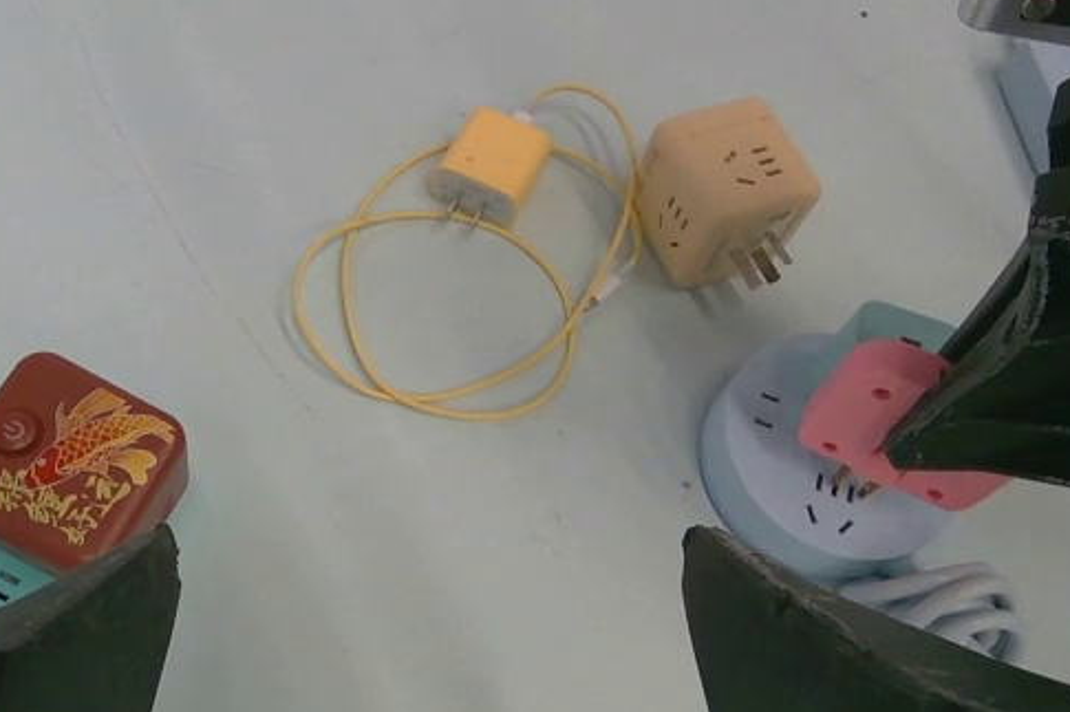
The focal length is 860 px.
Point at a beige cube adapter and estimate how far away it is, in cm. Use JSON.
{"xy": [729, 201], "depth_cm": 35.4}
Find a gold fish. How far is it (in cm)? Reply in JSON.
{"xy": [62, 466], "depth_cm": 25.4}
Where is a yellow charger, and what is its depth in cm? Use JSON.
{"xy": [495, 159], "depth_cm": 39.2}
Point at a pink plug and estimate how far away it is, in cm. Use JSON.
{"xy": [876, 426], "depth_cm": 29.1}
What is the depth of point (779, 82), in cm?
46.1
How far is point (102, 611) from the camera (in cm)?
11.8
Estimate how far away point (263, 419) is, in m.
0.362
